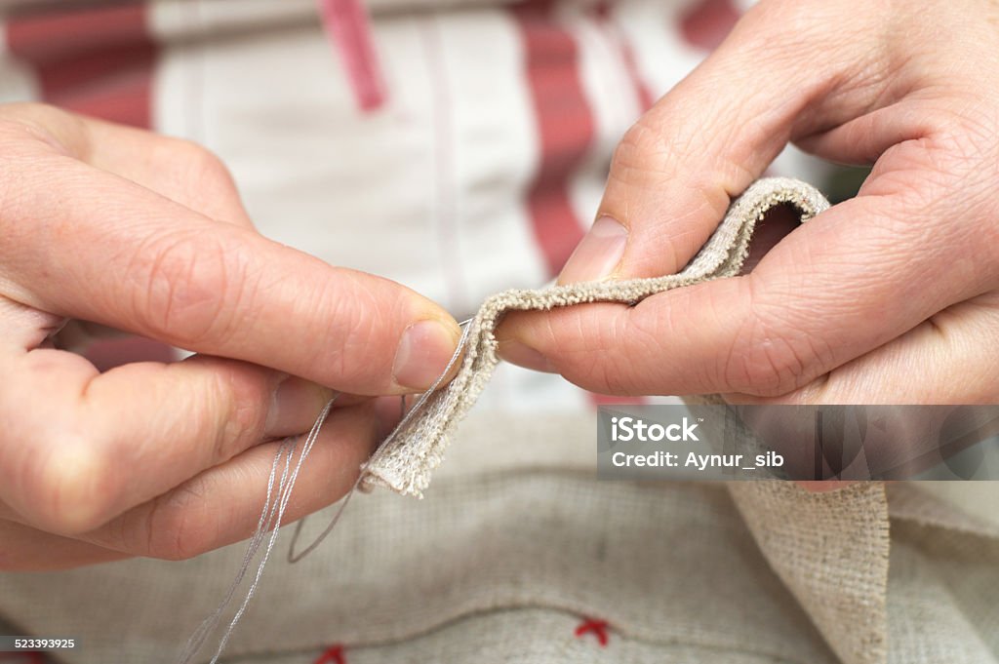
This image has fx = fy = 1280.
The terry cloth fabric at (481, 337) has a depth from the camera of 234 mm.
